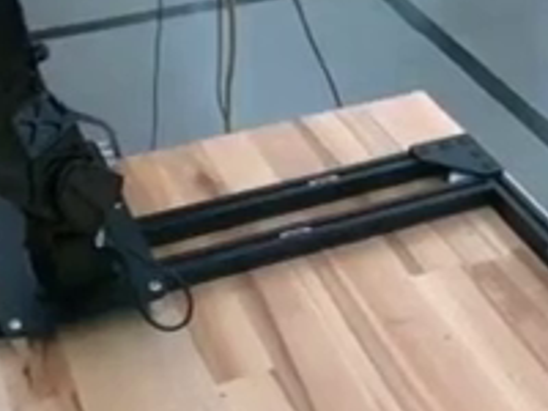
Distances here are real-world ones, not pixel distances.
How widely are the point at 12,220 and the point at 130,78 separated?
190.0cm

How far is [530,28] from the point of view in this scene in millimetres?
2980

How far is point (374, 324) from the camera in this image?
671 millimetres

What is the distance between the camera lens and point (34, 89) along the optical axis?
55.7 centimetres

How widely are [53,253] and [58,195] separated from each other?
6.4cm

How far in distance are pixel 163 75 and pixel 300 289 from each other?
1975mm

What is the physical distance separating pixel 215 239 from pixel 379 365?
0.601 feet

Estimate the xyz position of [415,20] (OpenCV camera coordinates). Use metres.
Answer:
(0.454, -0.593, 3.009)

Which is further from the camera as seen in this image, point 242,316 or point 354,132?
point 354,132

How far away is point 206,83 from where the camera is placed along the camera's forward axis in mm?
2563

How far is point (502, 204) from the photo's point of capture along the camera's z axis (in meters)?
0.78

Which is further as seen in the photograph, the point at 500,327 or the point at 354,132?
the point at 354,132

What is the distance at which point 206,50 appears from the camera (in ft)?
8.88

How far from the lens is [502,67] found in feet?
9.14

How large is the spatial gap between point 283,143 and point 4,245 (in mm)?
287

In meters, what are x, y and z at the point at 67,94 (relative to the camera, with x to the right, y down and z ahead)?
(-0.581, -0.304, 2.502)

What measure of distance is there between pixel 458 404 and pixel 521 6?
106.32 inches

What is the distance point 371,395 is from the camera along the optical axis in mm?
617

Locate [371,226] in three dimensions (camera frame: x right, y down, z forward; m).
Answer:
(0.080, 0.019, 0.750)

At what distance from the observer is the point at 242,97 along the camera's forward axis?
2587 mm
